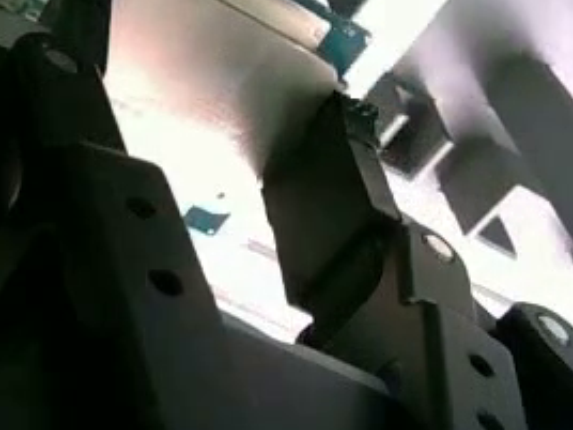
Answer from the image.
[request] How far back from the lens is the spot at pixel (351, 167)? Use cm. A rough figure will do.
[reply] 14 cm
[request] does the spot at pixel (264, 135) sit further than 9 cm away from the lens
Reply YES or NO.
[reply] YES
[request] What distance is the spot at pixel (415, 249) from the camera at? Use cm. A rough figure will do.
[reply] 12 cm
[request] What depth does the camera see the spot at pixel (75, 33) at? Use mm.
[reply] 120 mm
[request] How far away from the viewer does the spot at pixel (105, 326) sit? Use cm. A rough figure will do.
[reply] 7 cm
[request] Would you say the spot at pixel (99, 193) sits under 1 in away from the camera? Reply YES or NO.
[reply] NO
